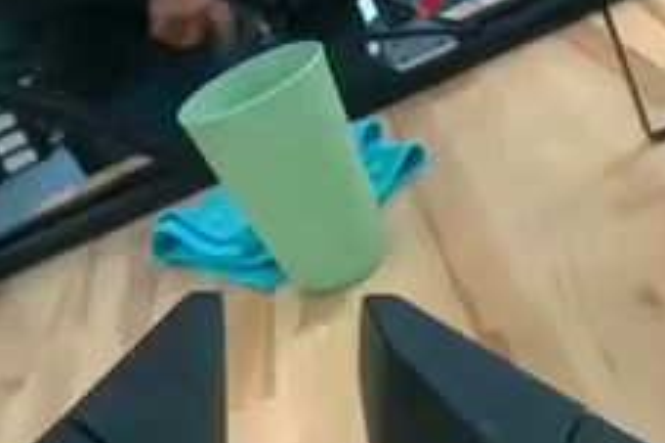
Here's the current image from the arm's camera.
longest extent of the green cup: 14 centimetres
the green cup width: 7 centimetres
